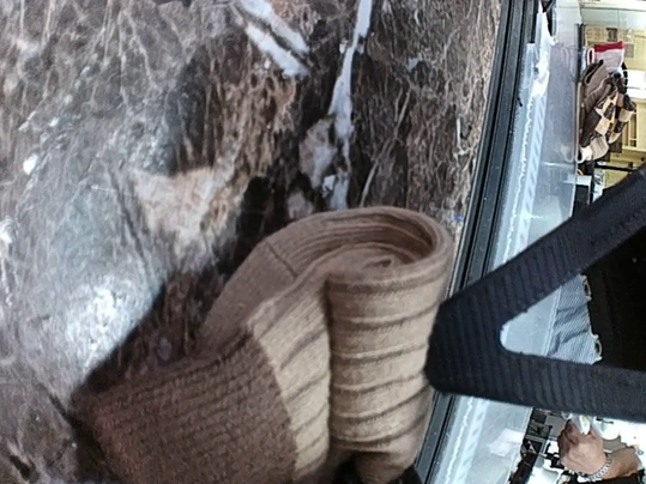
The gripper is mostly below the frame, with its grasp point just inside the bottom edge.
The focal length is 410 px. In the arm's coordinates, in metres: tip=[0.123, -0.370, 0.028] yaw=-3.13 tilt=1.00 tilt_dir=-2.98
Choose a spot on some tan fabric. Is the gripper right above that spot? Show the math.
Tan fabric: pixel (303, 380)
Spot straight below the gripper: (319, 448)
Error right in the image ≈ -0.019 m
Error up in the image ≈ 0.037 m
Image right, in the arm's axes = (cos(yaw), sin(yaw)) = (cos(-3.13), sin(-3.13)) = (-1.000, -0.012)
Image up, in the arm's axes = (-sin(yaw), cos(yaw)) = (0.012, -1.000)
Move = error right · image right + error up · image up = -0.019 · (-1.000, -0.012) + 0.037 · (0.012, -1.000) = (0.019, -0.037) m
Target = tip + move = (0.123, -0.370) + (0.019, -0.037) = (0.142, -0.407) m
Distance to move = √(0.019² + (-0.037)²) = 0.042 m
Lined up (within 0.02 m)? 0.042 ≥ 0.02, so no
